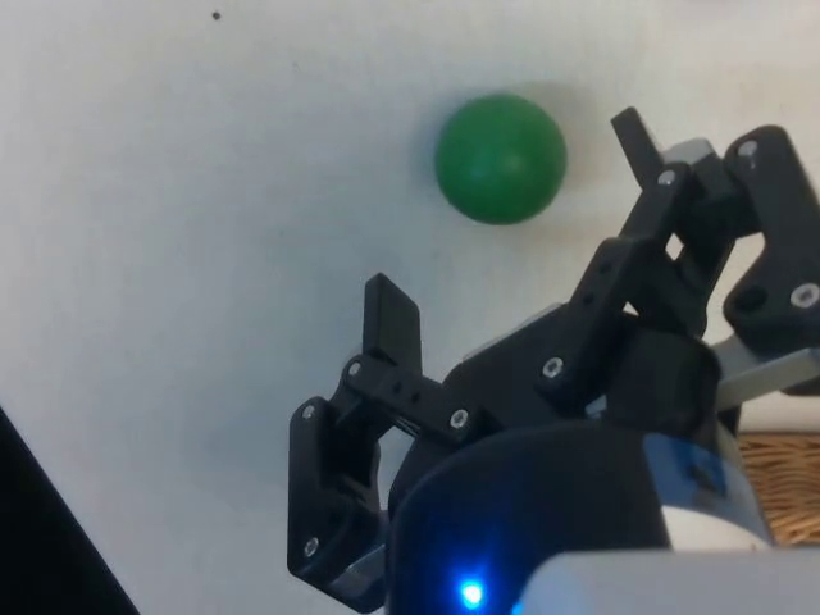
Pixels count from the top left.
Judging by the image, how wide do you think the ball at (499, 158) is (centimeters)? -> approx. 4.3 centimeters
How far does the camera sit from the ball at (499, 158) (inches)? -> approx. 9.6 inches
